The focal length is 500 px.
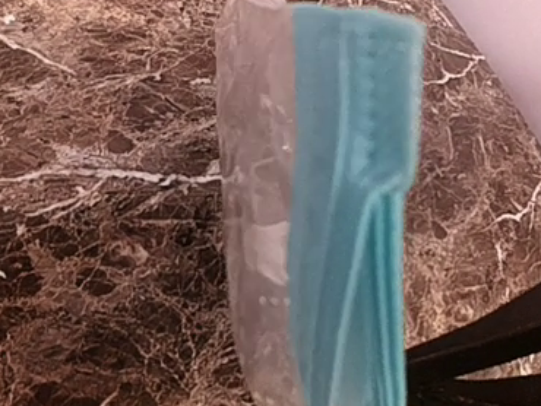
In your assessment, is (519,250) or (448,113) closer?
(519,250)

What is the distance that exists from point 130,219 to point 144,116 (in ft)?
0.231

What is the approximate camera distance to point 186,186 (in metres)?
0.287

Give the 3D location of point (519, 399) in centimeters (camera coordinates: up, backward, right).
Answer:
(-5.6, -12.3, 7.1)

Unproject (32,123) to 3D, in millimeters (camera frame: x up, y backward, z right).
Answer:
(45, -256, -132)

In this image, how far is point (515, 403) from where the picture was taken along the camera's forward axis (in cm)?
12.2

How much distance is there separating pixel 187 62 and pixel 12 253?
6.98 inches

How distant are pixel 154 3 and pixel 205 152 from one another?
0.132m

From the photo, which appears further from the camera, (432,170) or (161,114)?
(432,170)

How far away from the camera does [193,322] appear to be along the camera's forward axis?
0.820ft

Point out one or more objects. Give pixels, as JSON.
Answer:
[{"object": "teal zipper", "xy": [358, 234]}]

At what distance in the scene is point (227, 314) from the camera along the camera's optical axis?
0.261m

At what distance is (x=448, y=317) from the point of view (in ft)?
1.115

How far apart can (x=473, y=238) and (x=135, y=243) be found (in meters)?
0.279

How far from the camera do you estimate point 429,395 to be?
12.6 centimetres

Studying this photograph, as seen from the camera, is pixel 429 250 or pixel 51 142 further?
pixel 429 250

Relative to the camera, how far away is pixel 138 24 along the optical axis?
1.077ft

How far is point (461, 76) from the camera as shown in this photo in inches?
20.82
